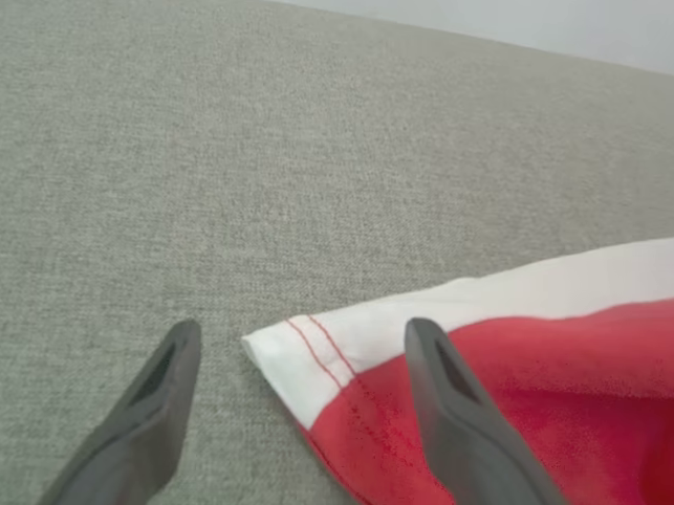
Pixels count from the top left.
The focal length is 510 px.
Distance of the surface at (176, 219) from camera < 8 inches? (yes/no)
Yes.
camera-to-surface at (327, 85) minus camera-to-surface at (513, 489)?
6.9 inches.
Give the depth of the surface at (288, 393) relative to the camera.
4.8 inches.
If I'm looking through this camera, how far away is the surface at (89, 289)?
5.2 inches.
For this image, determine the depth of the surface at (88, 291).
5.1 inches.
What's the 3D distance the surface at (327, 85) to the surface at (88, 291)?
6.1 inches.
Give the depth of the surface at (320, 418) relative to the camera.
4.7 inches.
